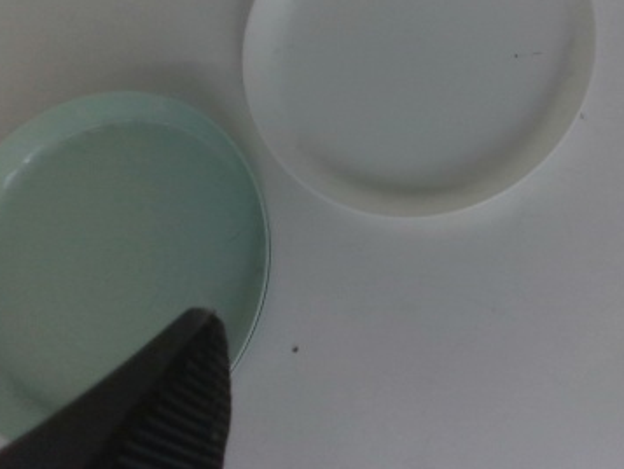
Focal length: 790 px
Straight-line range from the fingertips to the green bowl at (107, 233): 36 cm.
